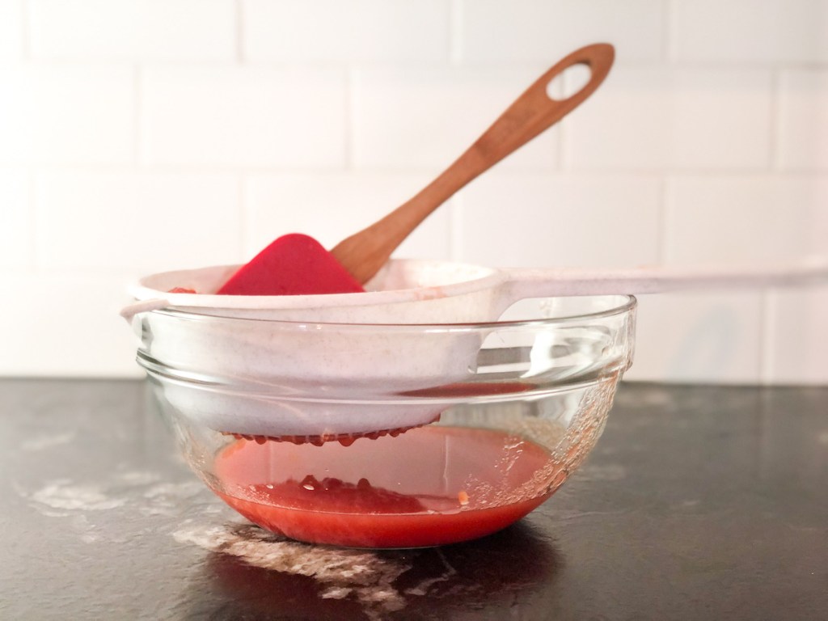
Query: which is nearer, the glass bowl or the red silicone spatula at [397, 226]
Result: It's the glass bowl.
